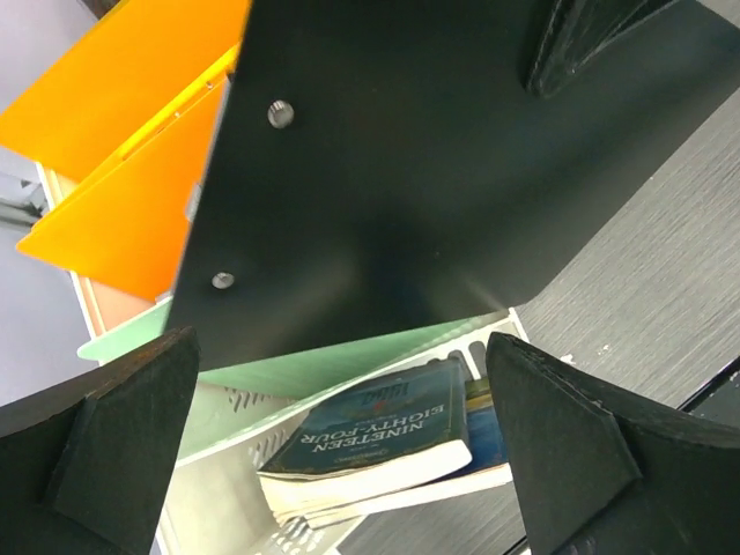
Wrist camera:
Can you tell me whether point column 534, row 246 or point column 234, row 274 is closer to the camera?
The nearer one is point column 234, row 274.
In the actual world, point column 316, row 503 is how far from point column 234, row 274?
About 21.6 centimetres, straight-line.
Work out whether point column 568, row 123 or point column 214, row 456 is the more distant one.
Probably point column 214, row 456.
